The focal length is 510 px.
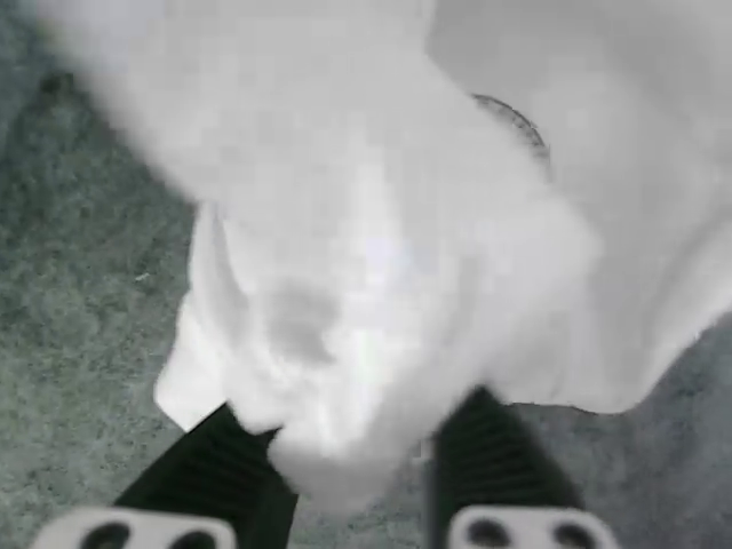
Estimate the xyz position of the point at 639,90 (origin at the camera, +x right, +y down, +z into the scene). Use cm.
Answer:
(6.8, -4.8, 13.4)

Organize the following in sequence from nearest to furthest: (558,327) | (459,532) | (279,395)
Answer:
(459,532)
(279,395)
(558,327)

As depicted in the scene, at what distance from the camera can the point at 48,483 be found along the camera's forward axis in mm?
149

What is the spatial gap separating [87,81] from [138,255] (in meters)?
0.04

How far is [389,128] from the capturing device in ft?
0.38

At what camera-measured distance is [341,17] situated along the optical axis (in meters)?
0.12

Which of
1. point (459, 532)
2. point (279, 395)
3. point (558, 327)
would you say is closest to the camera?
point (459, 532)

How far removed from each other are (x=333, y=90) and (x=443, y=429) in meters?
0.08

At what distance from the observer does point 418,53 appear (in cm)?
12.3

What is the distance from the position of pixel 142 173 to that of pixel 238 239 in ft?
0.10

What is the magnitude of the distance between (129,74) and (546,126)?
0.336 ft

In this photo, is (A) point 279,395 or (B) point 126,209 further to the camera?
(B) point 126,209

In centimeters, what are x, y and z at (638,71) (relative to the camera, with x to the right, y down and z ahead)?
(6.7, -5.2, 13.2)

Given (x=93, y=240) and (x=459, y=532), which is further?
(x=93, y=240)

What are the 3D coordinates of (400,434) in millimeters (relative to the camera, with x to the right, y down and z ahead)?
(5, 30, 98)

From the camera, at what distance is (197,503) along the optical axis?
79 mm

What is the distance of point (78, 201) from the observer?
0.420 ft

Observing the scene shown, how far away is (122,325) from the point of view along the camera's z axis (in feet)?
0.45

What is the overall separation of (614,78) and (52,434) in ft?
0.59

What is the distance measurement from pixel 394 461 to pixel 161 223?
0.08 metres

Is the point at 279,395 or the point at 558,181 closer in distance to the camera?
the point at 279,395

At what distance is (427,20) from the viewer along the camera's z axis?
124 mm

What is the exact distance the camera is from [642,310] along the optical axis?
0.416 feet
